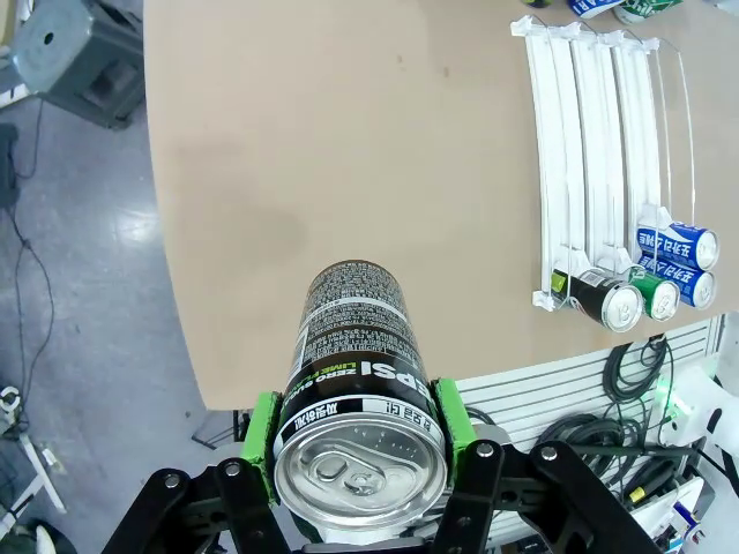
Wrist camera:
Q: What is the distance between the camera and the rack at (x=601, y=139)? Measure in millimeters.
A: Roughly 489 millimeters from the viewpoint.
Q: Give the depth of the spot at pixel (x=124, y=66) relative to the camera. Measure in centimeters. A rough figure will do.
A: The camera is 107 centimeters from the spot at pixel (x=124, y=66).
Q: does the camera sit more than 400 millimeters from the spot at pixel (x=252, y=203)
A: yep
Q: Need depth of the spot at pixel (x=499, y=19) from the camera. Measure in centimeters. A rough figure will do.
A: I'd say 45 centimeters.
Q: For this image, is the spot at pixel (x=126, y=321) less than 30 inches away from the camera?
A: nope
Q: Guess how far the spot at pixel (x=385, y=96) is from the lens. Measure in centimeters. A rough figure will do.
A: Roughly 46 centimeters from the viewpoint.
